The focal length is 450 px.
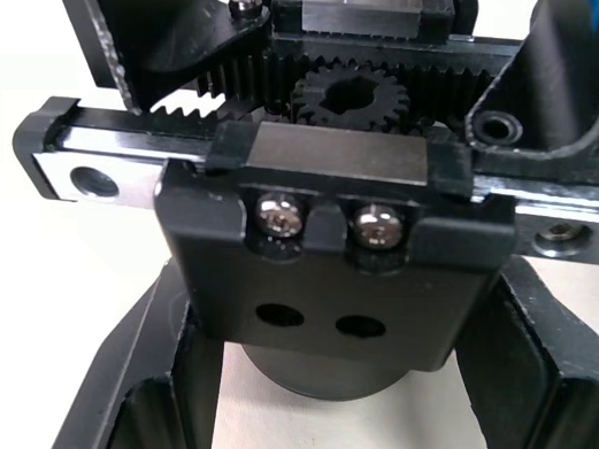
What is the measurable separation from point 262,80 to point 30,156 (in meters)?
0.04

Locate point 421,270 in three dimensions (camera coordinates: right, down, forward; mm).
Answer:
(14, 5, 53)

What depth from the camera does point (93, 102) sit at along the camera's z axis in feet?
0.21

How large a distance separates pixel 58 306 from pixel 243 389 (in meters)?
0.05

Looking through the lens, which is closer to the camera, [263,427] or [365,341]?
[365,341]

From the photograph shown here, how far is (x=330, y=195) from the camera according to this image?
53 millimetres

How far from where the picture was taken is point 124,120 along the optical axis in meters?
0.06

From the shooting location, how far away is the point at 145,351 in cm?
6.1

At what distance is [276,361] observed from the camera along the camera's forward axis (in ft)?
0.30

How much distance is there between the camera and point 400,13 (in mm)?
68

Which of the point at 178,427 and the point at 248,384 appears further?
the point at 248,384

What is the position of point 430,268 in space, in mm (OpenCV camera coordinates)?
(15, 5, 53)

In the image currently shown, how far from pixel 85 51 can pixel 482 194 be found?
5.7 centimetres

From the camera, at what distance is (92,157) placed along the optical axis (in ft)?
0.20

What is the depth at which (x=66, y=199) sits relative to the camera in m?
0.07

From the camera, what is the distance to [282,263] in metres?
0.06

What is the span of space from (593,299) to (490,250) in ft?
0.27

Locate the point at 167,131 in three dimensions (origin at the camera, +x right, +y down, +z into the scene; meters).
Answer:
(-0.018, -0.013, 0.061)

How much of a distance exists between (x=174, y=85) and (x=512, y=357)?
65 mm

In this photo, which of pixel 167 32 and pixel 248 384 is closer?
pixel 167 32
